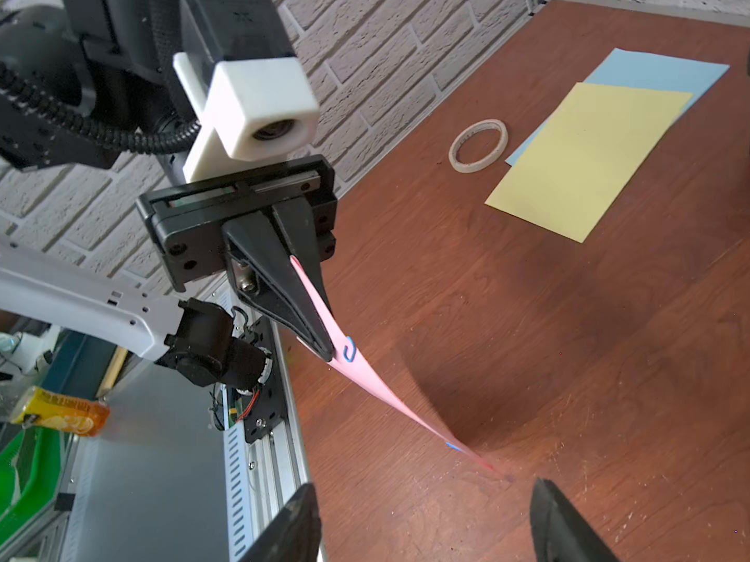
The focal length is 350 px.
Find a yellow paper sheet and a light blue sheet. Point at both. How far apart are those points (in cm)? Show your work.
Yellow paper sheet: at (603, 131), depth ≈ 42.8 cm
Light blue sheet: at (638, 70), depth ≈ 44.4 cm
Gap across the image ≈ 9.5 cm
Depth gap = 44.4 − 42.8 = 1.6 cm
Distance = √(gap across the image² + depth gap²) = √(9.5² + 1.6²) = 9.6 cm
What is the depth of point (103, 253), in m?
0.634
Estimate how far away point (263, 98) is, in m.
0.137
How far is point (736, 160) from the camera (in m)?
0.335
